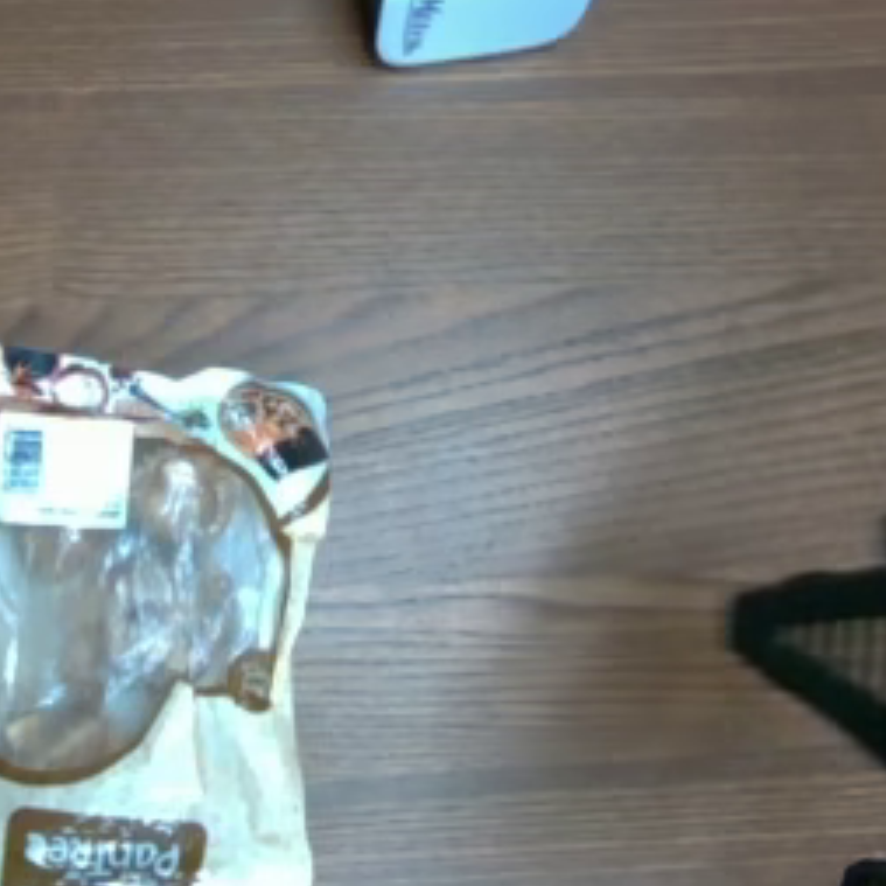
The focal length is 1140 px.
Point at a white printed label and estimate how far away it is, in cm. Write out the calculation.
Position in the image: (61, 453)
Endpoints: (59, 522), (64, 417)
Size in pixels = sqrt((64 - 59)**2 + (522 - 417)**2) = 105 px
Physical size ~ 3.8 cm
Distance from the camera = focal length * physical size / size in pixels = 1140 * 3.8 / 105 = 41.3 cm
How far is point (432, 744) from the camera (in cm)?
43.9
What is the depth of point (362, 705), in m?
0.439
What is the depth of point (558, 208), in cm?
47.4
